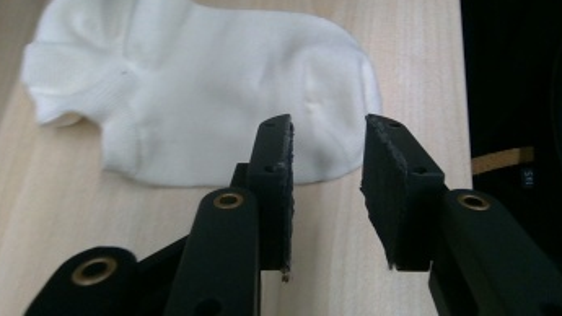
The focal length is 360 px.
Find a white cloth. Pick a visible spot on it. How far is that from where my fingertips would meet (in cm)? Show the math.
Where the fingertips would meet: pixel (328, 144), depth: about 11.4 cm
White cloth: pixel (160, 65), depth: about 16.0 cm
Forward = object depth - fingertip depth = 16.0 - 11.4 = 4.6 cm
Right of the fingertips: about -7.2 cm
Down from the fingertips: about -3.2 cm
Straight-line distance = sqrt(forward^2 + right^2 + down^2) = sqrt(4.6^2 + (-7.2)^2 + (-3.2)^2) = 9.1 cm
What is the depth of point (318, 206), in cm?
14.7
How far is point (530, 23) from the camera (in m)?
0.265
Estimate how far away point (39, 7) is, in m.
0.167
